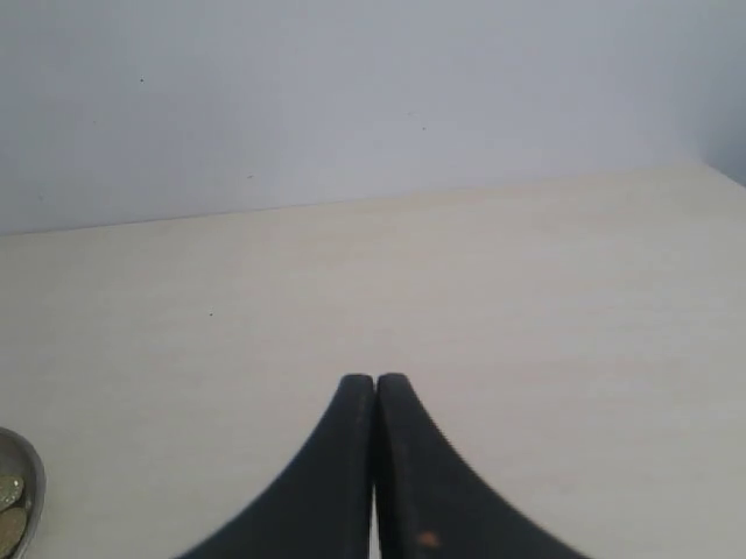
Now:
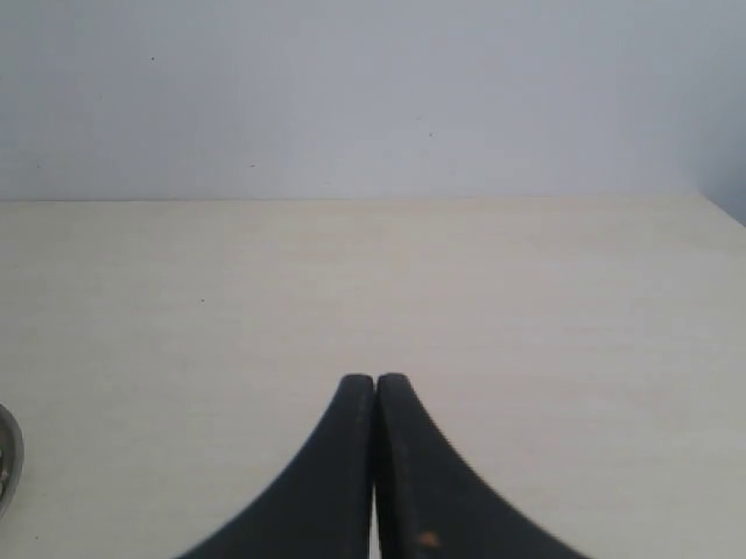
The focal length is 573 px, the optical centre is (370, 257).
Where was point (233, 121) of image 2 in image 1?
[227, 134]
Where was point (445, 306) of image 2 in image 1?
[451, 300]
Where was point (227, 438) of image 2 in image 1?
[243, 450]
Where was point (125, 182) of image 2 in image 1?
[127, 204]
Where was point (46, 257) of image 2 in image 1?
[55, 286]
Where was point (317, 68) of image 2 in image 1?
[304, 73]
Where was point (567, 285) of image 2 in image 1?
[572, 268]
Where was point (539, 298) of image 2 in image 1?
[544, 283]
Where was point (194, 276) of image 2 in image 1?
[200, 292]
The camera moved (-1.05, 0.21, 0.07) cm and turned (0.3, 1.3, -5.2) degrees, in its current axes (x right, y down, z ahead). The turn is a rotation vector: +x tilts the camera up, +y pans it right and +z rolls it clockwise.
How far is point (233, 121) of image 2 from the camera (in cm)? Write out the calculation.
In image 1: (227, 134)
Lens distortion: small
With the camera's turn undone = (227, 134) rotated by (-0.3, -1.3, 5.2) degrees = (225, 123)
Disparity in x = 225 - 233 = -8 px, too small to triangulate
Depth ≈ 64.8 cm
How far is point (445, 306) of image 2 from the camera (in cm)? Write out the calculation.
In image 1: (451, 300)
Lens distortion: small
With the camera's turn undone = (451, 300) rotated by (-0.3, -1.3, 5.2) degrees = (433, 309)
Disparity in x = 433 - 445 = -12 px
Pixels from centre = 433 - 370 = 63 px
Depth = (focal length * move right - pixels from centre * move ahead) / disparity = (573 * (-1.05) - 63 * 0.07) / (-12) = (-601.65 - 4.41) / (-12) = -606.06 / (-12) = 50.5 cm
